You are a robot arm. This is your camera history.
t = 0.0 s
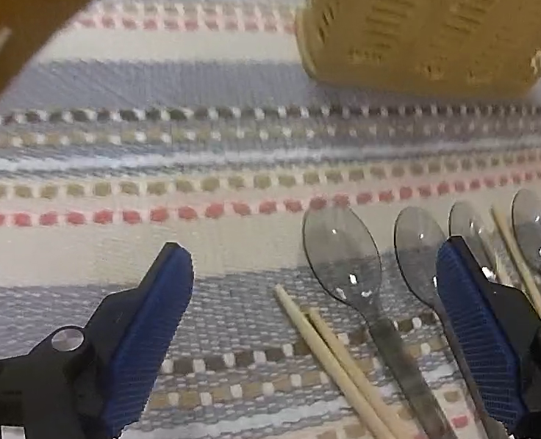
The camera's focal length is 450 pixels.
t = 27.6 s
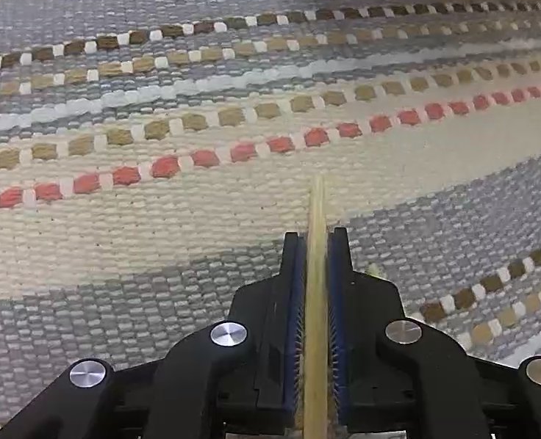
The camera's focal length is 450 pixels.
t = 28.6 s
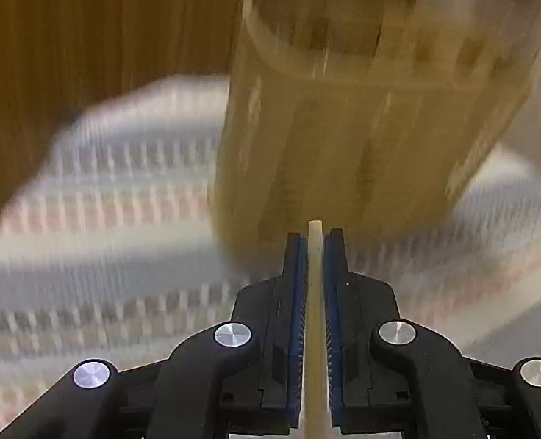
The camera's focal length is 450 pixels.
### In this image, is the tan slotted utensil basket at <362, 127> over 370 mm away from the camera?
no

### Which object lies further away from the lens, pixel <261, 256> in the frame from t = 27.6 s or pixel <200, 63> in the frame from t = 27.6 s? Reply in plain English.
Farther: pixel <200, 63> in the frame from t = 27.6 s

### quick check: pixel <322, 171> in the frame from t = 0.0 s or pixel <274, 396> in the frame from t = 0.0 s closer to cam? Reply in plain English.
It's pixel <274, 396> in the frame from t = 0.0 s.

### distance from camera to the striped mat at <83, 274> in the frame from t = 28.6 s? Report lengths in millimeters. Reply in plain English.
Looks like 257 mm.

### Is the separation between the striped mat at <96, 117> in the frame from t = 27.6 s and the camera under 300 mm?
yes

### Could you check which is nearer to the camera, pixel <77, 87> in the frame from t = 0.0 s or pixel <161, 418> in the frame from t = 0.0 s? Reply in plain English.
The nearer one is pixel <161, 418> in the frame from t = 0.0 s.

